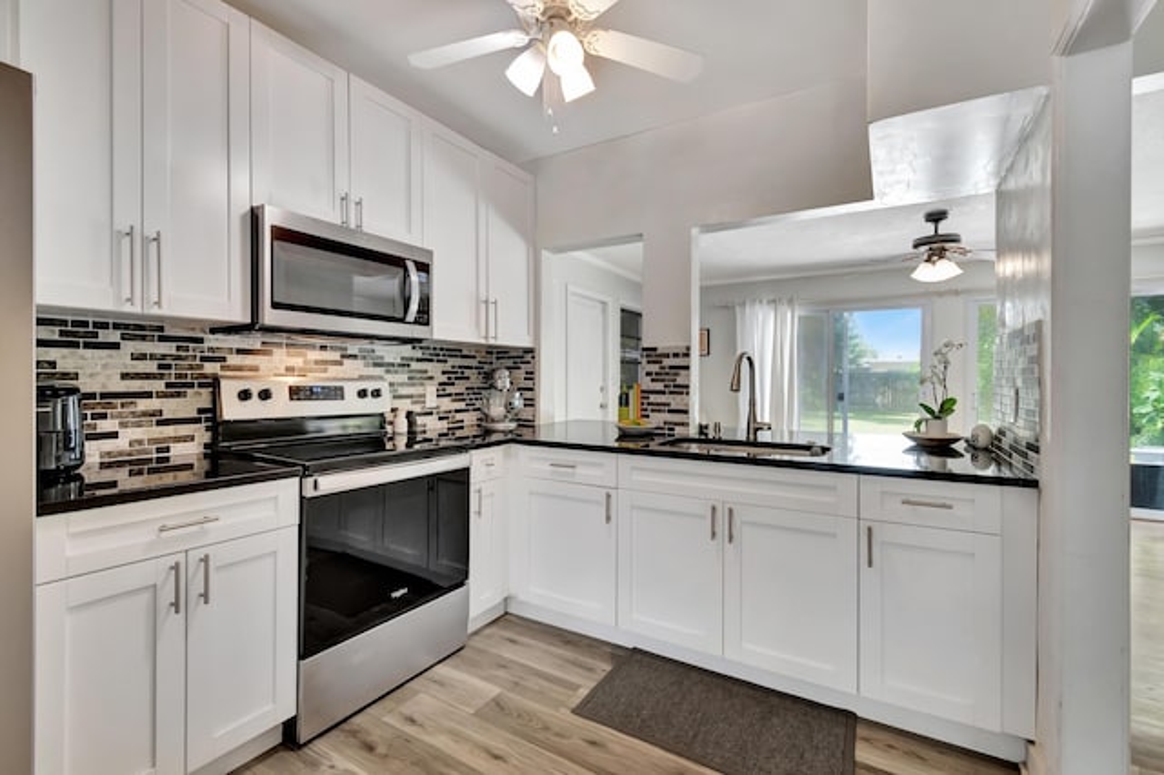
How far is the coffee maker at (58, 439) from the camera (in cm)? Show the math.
Opposite edges: (58, 384), (58, 481)
Real span: about 26.4 cm
Span in the image = 481 - 384 = 97 px
Focal length: about 530 px
Distance = focal length * real span / span in the image = 530 * 26.4 / 97 = 144.2 cm
